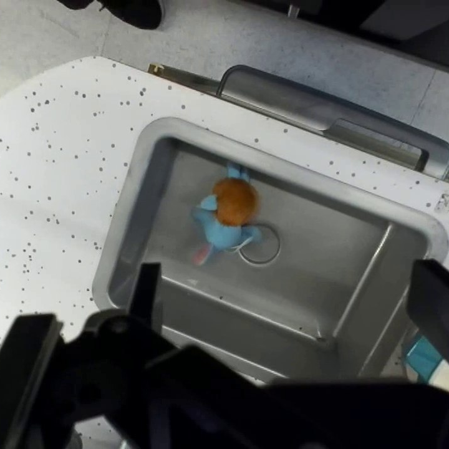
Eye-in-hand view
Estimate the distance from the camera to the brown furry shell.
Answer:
Roughly 423 millimeters.
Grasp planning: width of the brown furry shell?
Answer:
Roughly 38 millimeters.
